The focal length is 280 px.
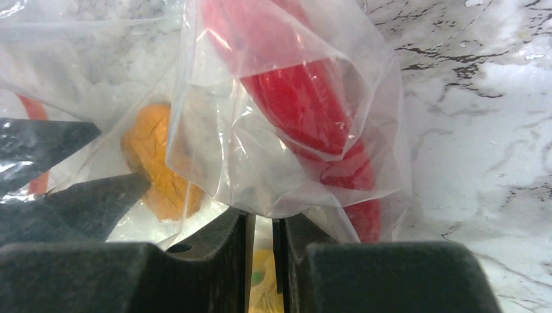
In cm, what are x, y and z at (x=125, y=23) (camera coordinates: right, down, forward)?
(-7.9, -7.0, 14.5)

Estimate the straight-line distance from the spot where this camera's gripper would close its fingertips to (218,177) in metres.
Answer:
0.027

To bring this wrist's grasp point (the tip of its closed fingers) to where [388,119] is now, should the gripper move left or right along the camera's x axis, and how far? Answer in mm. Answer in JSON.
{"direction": "right", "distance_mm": 46}

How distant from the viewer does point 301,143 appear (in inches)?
4.48

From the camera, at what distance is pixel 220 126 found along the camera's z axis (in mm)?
140

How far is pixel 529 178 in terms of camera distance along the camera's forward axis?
0.087 meters

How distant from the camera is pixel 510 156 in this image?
0.284 ft

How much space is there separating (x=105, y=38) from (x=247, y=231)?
0.462ft

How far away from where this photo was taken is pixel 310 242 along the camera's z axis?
0.078 meters

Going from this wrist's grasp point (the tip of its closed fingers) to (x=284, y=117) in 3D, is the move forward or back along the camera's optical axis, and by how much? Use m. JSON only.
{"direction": "back", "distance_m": 0.039}

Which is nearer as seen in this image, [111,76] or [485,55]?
[485,55]

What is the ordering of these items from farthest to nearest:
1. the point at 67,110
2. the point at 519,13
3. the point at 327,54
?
the point at 67,110
the point at 327,54
the point at 519,13

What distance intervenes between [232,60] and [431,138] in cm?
8.1

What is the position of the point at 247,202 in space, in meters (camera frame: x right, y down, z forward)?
(-0.013, 0.018, 0.119)

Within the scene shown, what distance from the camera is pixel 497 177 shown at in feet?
0.301

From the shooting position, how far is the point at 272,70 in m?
0.106

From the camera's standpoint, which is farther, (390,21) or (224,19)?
(224,19)

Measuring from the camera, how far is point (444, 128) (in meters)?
0.093

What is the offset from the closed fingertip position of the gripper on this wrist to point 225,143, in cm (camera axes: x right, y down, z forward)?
(-2.0, -2.6, -0.7)

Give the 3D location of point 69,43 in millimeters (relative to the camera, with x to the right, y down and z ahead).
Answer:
(-134, -74, 179)

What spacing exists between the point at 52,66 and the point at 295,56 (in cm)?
19.4

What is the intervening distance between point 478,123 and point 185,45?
120 millimetres

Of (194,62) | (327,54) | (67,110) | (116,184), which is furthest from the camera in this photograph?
(67,110)

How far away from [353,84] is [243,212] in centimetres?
6.2

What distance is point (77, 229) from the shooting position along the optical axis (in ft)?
0.492

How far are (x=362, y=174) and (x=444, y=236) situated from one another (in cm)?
4.2

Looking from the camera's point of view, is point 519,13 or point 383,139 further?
point 383,139
